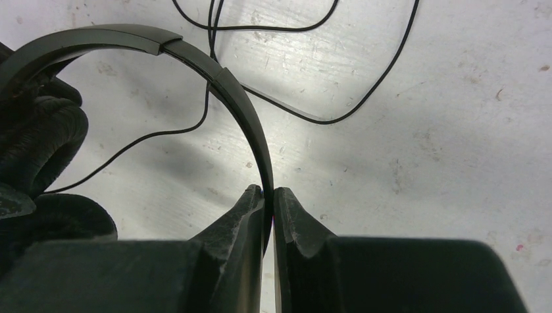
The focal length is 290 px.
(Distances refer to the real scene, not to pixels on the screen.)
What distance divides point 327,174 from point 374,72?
0.087 m

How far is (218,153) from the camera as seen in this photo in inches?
10.01

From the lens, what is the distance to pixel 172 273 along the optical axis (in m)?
0.031

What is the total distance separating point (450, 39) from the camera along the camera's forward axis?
0.196m

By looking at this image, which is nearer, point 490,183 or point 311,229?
point 311,229

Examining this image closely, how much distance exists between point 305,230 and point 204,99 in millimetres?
188

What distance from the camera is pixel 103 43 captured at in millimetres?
104

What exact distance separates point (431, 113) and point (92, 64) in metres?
0.294

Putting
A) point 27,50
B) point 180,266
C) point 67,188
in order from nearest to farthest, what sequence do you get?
point 180,266 → point 27,50 → point 67,188

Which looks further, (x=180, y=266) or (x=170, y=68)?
(x=170, y=68)

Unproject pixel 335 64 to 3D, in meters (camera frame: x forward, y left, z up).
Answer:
(0.216, -0.045, 0.069)

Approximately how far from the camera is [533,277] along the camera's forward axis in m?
0.219

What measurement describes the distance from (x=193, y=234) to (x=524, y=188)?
0.909 feet

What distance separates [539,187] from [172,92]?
295 millimetres

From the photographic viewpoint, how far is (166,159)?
0.876 feet

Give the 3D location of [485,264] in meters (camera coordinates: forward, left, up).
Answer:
(0.032, -0.023, -0.012)

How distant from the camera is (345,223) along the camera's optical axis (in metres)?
0.243

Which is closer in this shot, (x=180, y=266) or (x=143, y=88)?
(x=180, y=266)

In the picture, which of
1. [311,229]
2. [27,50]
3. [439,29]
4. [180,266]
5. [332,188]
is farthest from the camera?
[332,188]

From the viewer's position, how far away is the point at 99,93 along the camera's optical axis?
267 millimetres

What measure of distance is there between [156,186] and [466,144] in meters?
0.268

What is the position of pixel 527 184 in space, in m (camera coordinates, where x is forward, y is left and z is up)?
(0.206, -0.183, -0.021)

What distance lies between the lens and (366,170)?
0.751ft
